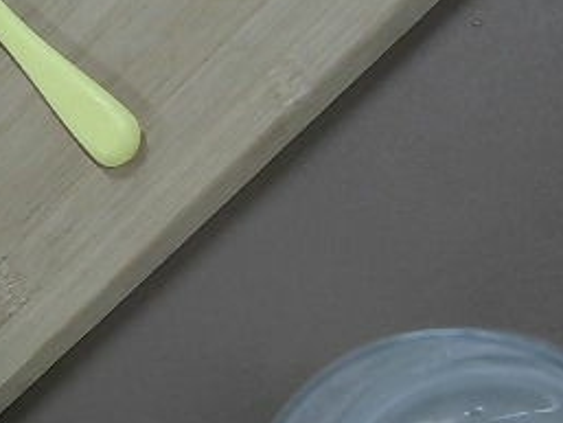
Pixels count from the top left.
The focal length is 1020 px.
What's the camera depth reading for the point at (9, 165)? Roughly is fine.
About 41 cm.
What's the camera depth reading for the point at (29, 292)? Roughly is fine.
About 39 cm.
What's the camera depth reading for the point at (187, 347)? Roughly is fine.
About 38 cm.
What's the camera depth reading for the point at (305, 277)? Roughly is fine.
About 37 cm.
What's the camera depth reading for the point at (342, 132)? Roughly is fine.
About 38 cm.
What's the camera depth reading for the point at (290, 196)? Roughly is fine.
About 38 cm.
